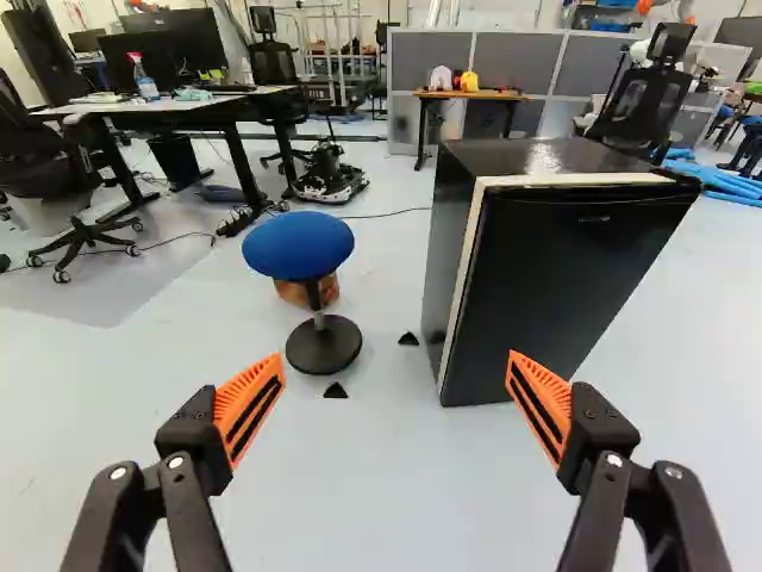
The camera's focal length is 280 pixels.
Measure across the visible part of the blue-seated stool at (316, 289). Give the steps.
True span ≈ 58.5 cm
Edges: (285, 214), (348, 364)
Span in the image = √((348 − 285)² + (364 − 214)²) = 163 px
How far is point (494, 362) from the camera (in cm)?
88.3
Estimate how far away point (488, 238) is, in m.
0.587
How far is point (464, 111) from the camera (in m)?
2.948
